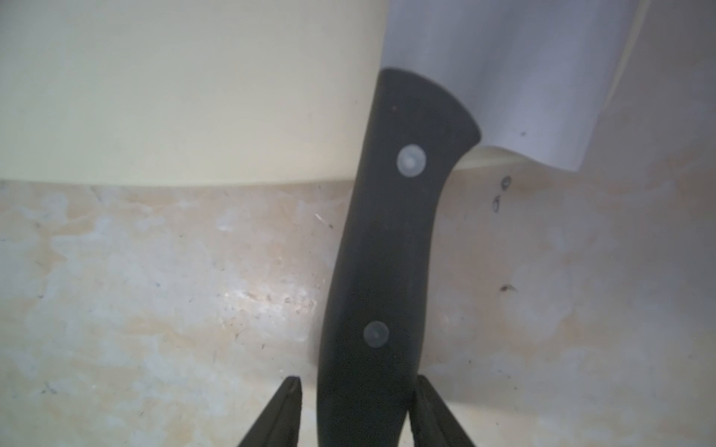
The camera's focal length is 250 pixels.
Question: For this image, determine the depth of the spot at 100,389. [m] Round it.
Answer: 0.12 metres

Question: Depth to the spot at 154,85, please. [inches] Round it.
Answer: 3 inches

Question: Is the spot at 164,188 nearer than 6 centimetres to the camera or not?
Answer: no

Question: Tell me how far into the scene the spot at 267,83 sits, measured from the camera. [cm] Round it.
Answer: 8 centimetres

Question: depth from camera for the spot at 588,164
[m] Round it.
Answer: 0.08 metres

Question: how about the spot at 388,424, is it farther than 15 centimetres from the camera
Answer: no

